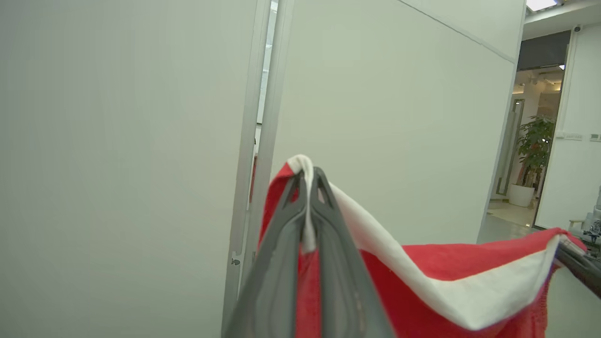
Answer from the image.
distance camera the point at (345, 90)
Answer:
62.6 cm.
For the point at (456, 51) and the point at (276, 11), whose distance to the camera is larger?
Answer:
The point at (456, 51).
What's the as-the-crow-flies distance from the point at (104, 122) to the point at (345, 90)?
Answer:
55.2 cm.
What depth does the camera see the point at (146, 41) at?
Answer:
43.9 cm.
